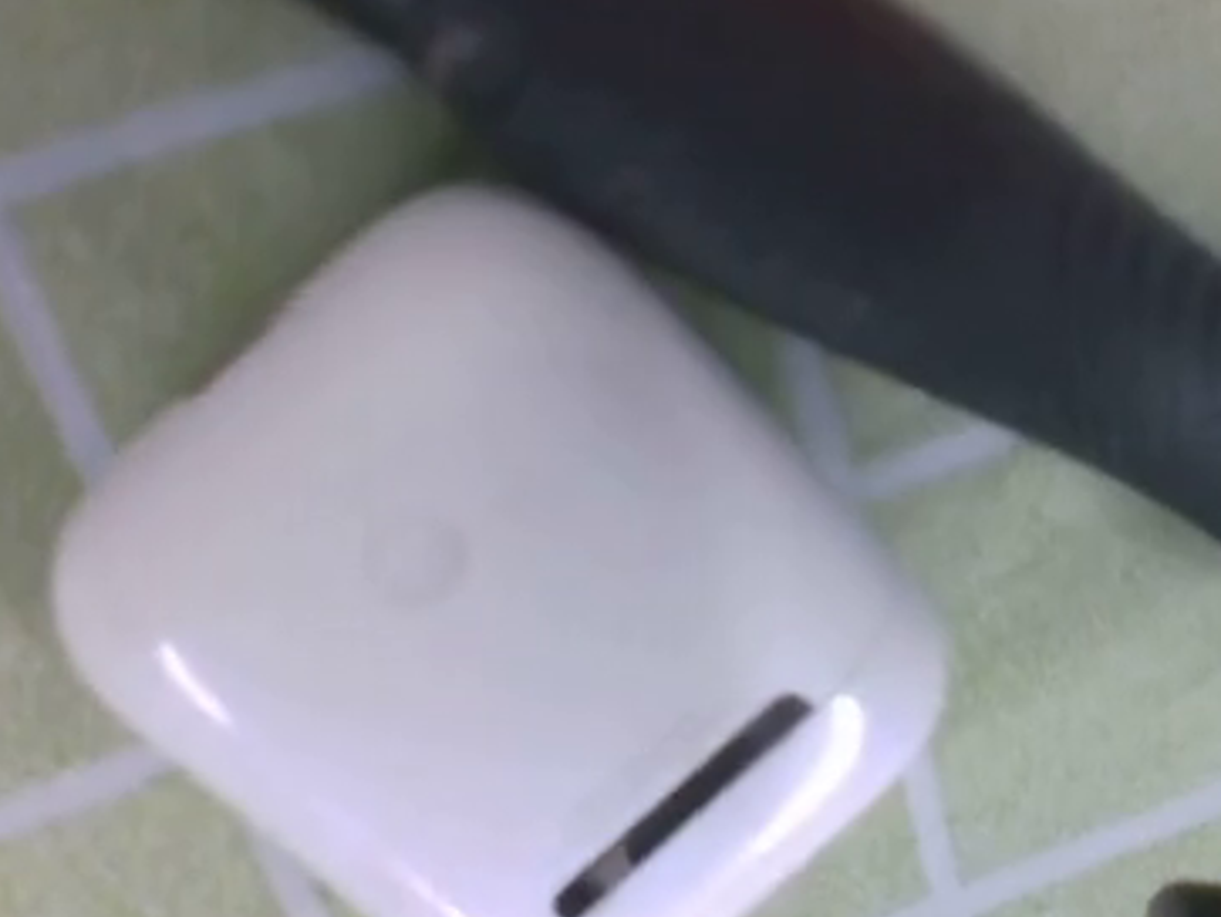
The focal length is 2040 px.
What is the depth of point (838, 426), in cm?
15.0
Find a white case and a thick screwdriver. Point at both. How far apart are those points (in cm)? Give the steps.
White case: pixel (504, 588), depth ≈ 13.0 cm
Thick screwdriver: pixel (909, 214), depth ≈ 13.4 cm
Difference in the image plane ≈ 3.6 cm
Depth difference = 13.4 − 13.0 = 0.4 cm
Total distance = √(difference in the image plane² + depth difference²) = √(3.6² + 0.4²) = 3.6 cm
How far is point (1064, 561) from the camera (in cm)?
16.0
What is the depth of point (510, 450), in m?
0.13
